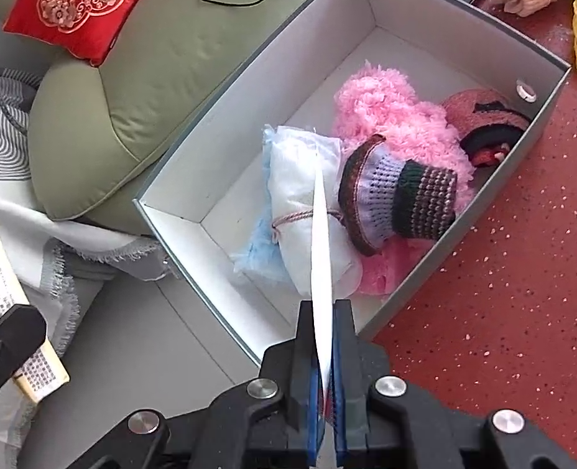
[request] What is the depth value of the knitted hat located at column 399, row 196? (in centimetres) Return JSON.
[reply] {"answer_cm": 21.7}
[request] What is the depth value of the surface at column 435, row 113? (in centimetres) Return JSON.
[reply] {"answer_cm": 25.3}
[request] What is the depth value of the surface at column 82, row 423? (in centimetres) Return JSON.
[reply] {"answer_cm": 116.7}
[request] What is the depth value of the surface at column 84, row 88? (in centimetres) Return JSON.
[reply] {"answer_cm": 72.1}
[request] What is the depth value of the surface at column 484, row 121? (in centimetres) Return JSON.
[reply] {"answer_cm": 24.5}
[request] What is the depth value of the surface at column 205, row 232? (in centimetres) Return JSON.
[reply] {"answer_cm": 37.8}
